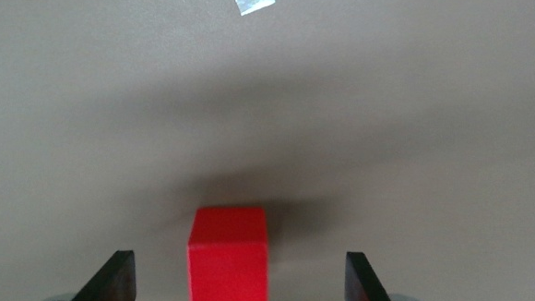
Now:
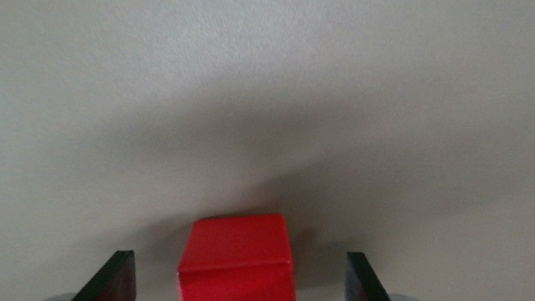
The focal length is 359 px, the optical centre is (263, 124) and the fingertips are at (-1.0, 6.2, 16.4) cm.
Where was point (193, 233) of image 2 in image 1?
[197, 217]
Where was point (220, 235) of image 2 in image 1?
[219, 220]
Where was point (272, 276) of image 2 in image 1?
[255, 252]
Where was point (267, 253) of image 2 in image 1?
[252, 236]
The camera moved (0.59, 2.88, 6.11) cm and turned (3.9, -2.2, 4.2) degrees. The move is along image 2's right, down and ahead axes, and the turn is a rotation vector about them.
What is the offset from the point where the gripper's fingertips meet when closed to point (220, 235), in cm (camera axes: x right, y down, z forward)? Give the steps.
Match in image 1: (219, 220)
Lens distortion: small
Corrected for the turn = (219, 220) rotated by (-3.9, 2.2, -4.2) degrees = (240, 249)
Shift in x = 240 - 220 = 20 px
Pixels from centre = 240 - 263 = -23 px
Depth = (focal length * move right - pixels from centre * move ahead) / shift = (359 * 0.59 - (-23) * 6.11) / 20 = (211.81 - (-140.53)) / 20 = 352.34 / 20 = 17.6 cm
Right of the camera = (x - centre x) * depth / focal length = (220 - 263) * 17.6 / 359 = -2.1 cm
Down from the camera = (y - centre y) * depth / focal length = (235 - 124) * 17.6 / 359 = 5.4 cm
Offset = (right, down, depth) - fingertips = (-2.1, 5.4, 17.6) - (-1.0, 6.2, 16.4) = (-1.1, -0.8, 1.2) cm
Between the fingers? maybe
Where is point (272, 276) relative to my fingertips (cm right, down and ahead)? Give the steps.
Match in image 1: (255, 252)
Lens distortion: small
Corrected for the turn = (255, 252) rotated by (-3.9, 2.2, -4.2) degrees = (279, 280)
Shift in x = 279 - 272 = 7 px, too small to triangulate
Depth: about 14.7 cm
Right of the camera = (x - centre x) * depth / focal length = (272 - 263) * 14.7 / 359 = 0.4 cm
Down from the camera = (y - centre y) * depth / focal length = (276 - 124) * 14.7 / 359 = 6.2 cm
Offset = (right, down, depth) - fingertips = (0.4, 6.2, 14.7) - (-1.0, 6.2, 16.4) = (1.4, 0.0, -1.7) cm
Between the fingers? yes
